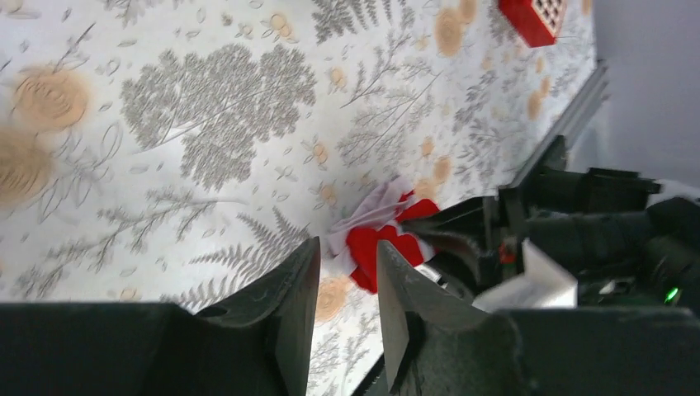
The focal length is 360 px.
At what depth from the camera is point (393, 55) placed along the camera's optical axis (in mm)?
318

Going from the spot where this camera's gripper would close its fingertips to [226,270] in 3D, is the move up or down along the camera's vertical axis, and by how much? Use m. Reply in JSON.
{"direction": "down", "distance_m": 0.031}

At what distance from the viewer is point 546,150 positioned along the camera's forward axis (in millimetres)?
549

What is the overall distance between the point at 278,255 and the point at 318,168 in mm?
76

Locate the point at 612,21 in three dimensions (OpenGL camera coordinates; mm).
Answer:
(446, 309, -599)

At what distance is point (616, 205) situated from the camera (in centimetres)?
43.5

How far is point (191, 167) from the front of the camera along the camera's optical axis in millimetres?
226

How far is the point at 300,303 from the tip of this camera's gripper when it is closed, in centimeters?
6.0

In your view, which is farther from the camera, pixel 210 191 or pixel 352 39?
pixel 352 39

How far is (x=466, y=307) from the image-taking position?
78 mm

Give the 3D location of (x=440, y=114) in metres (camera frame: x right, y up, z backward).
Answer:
(0.094, 0.093, -0.375)

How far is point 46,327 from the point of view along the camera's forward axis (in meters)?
0.03

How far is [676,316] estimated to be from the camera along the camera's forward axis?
0.113 feet

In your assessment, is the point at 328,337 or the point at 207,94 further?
the point at 328,337

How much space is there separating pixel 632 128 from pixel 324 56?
72.2 cm

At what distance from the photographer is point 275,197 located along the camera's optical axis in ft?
0.88

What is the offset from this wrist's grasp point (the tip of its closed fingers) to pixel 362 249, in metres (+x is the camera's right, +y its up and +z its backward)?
(0.012, -0.023, -0.158)

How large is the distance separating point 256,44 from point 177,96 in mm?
64

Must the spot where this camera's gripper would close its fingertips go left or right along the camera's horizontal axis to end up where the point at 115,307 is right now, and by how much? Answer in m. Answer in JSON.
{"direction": "left", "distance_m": 0.021}

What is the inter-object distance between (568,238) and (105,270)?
0.29m

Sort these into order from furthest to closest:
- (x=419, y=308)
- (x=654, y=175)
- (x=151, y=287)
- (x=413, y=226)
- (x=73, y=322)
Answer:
(x=654, y=175) > (x=413, y=226) > (x=151, y=287) > (x=419, y=308) > (x=73, y=322)

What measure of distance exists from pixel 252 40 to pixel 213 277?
0.16 m

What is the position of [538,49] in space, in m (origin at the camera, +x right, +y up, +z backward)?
(0.258, 0.211, -0.486)

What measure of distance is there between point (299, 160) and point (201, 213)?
0.08 m

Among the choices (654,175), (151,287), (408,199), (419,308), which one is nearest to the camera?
(419,308)

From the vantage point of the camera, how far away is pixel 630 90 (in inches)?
25.93

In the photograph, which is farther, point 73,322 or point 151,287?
point 151,287
